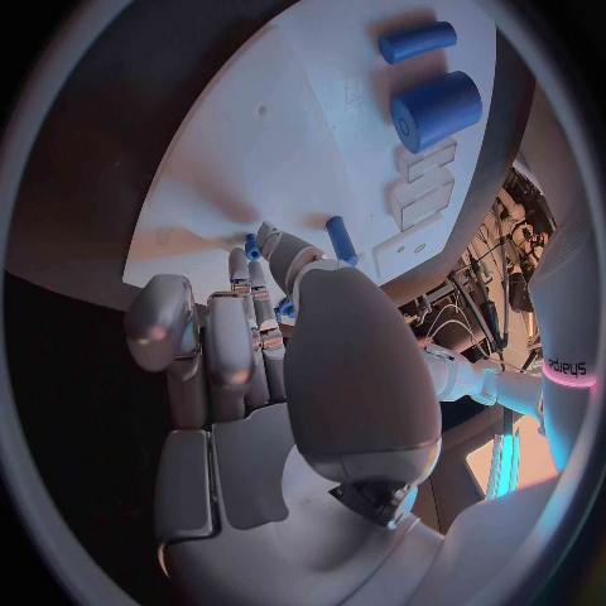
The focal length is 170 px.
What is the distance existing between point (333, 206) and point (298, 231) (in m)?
0.039

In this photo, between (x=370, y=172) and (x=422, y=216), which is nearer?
(x=370, y=172)

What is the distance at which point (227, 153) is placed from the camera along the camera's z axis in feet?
0.275

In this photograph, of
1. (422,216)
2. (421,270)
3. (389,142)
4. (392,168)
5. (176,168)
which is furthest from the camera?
(421,270)

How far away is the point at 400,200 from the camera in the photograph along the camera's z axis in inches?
5.38

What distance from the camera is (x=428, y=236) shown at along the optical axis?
0.222m

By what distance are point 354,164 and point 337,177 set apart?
16mm

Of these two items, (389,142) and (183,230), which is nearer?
(389,142)

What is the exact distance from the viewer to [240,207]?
0.392 ft

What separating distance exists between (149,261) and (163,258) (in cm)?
1.9

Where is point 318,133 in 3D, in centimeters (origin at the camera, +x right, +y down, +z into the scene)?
(1.3, -8.7, 8.8)

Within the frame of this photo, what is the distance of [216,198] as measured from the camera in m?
0.107

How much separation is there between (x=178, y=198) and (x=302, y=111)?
9.4 centimetres

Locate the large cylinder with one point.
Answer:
[434, 110]

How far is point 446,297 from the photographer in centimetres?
124.0

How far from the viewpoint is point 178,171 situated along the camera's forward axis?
3.11 inches

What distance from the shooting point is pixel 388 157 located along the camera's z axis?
0.359 feet

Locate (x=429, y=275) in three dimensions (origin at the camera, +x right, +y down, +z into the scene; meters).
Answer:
(0.412, -0.066, 0.437)
